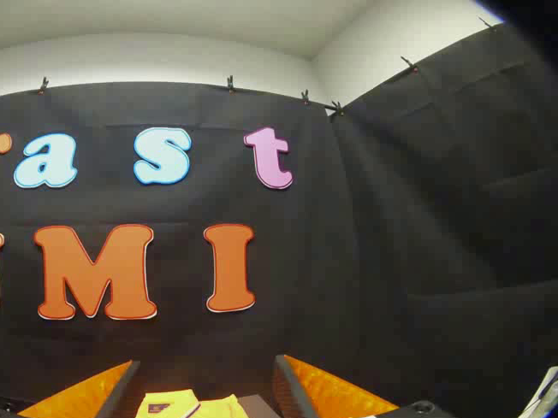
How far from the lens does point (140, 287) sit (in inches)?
28.86

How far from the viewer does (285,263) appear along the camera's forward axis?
1002mm

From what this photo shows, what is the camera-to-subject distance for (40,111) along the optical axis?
78.7 centimetres

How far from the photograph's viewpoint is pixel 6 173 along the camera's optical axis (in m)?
0.64

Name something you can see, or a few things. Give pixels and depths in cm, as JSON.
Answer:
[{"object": "black cloth wall", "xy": [424, 231], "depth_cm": 89.4}]

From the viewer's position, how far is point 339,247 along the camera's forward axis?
1.12 metres

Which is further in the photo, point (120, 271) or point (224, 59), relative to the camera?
point (224, 59)

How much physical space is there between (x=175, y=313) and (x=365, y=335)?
742 mm

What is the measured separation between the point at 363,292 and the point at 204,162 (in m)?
0.85

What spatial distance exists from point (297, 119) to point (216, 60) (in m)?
1.43

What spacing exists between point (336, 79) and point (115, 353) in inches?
113.88

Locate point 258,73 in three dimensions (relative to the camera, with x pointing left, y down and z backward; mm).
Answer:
(97, -1454, -2329)

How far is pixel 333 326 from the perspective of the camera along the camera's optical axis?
3.235 ft

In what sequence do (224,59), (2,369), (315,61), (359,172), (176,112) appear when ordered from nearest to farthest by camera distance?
(2,369)
(176,112)
(359,172)
(224,59)
(315,61)

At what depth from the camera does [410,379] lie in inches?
28.90

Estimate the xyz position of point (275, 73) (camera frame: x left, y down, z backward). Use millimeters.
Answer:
(-50, -1497, -2428)

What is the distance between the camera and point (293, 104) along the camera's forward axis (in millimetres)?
1413

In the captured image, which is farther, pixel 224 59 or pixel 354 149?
pixel 224 59
